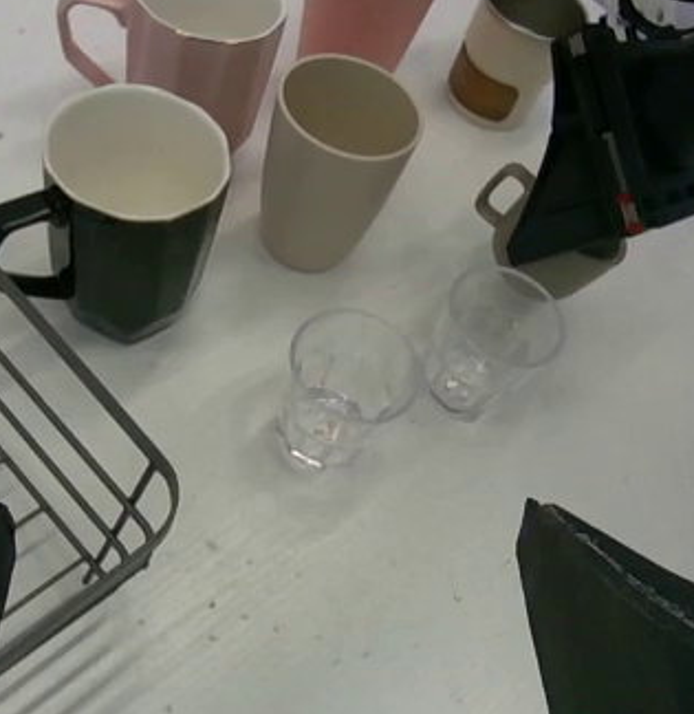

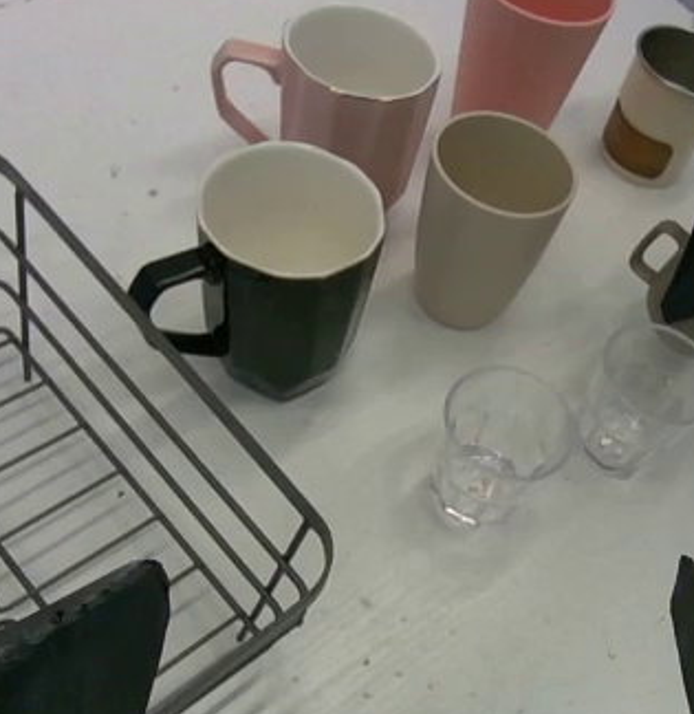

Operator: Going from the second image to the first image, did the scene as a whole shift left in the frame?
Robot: yes
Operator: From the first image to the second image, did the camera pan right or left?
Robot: left
